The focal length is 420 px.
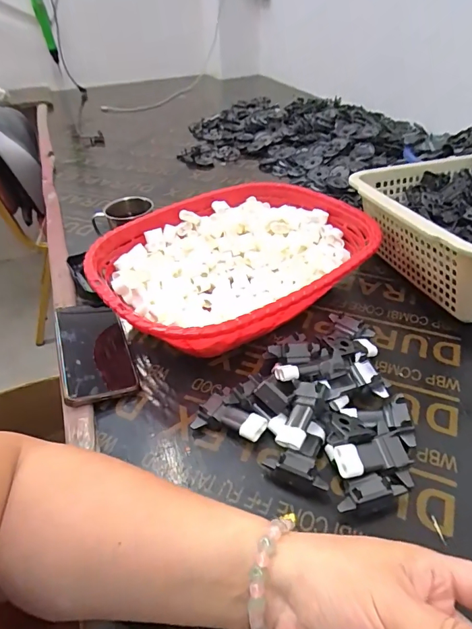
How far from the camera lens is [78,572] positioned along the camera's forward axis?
0.891ft

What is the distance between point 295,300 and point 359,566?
252mm

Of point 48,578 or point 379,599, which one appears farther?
point 48,578

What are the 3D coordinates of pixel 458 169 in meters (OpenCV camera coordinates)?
(0.344, -0.225, 0.650)

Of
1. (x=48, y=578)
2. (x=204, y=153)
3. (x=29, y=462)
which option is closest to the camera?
(x=48, y=578)

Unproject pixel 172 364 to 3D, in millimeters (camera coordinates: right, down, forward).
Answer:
(-73, 58, 488)

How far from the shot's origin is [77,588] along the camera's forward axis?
0.272m

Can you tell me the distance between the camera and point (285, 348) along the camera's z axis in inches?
16.92

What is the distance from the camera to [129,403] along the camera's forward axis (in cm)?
44.9

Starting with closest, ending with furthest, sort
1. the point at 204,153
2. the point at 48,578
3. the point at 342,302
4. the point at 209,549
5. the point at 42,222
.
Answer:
1. the point at 209,549
2. the point at 48,578
3. the point at 342,302
4. the point at 204,153
5. the point at 42,222

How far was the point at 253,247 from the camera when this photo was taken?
1.965 ft

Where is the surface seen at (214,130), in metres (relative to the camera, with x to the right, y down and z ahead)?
(-0.058, -0.489, 1.120)

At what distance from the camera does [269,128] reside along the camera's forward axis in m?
1.050

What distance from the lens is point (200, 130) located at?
1.147 m

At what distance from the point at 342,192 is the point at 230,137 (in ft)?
1.310

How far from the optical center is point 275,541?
24.4cm

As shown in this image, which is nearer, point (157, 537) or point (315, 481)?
point (157, 537)

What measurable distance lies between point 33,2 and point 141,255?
1.914 meters

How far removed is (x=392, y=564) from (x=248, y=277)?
403 millimetres

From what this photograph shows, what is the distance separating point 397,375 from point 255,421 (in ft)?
0.564

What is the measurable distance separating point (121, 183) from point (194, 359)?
0.511m

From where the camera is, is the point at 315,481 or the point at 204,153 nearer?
the point at 315,481

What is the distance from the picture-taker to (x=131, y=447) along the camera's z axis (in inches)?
15.94
